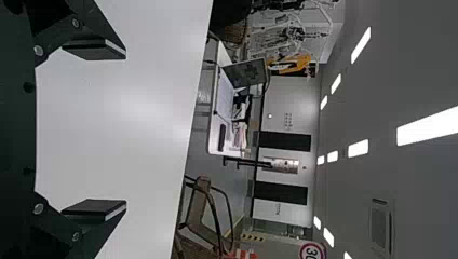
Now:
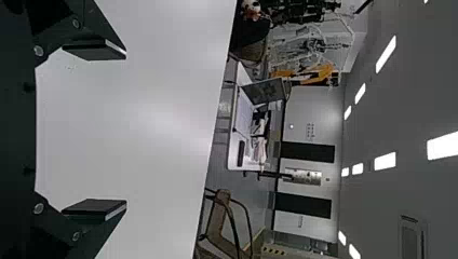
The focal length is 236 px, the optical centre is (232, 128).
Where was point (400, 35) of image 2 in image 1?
[373, 27]
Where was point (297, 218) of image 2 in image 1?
[275, 205]
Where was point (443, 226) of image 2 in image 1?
[408, 206]
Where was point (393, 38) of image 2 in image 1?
[368, 29]
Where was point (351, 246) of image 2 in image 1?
[326, 230]
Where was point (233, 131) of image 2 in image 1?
[214, 114]
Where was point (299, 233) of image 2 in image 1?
[277, 220]
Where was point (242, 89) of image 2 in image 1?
[223, 69]
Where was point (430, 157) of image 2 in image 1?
[400, 142]
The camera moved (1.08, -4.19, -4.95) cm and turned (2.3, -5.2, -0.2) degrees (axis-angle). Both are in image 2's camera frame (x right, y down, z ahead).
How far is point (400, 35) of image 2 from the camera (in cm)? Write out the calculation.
In image 1: (373, 27)
Lens distortion: small
With the camera's turn undone = (373, 27) rotated by (-2.3, 5.2, 0.2) degrees = (401, 33)
Parallax in y = 33 - 35 = -2 px, too small to triangulate
Depth by eye: about 455.8 cm
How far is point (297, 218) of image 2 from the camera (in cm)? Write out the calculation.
In image 1: (275, 205)
Lens distortion: small
With the camera's turn undone = (275, 205) rotated by (-2.3, 5.2, 0.2) degrees = (298, 218)
Parallax in x = 298 - 297 = 1 px, too small to triangulate
Depth by eye: about 886.8 cm
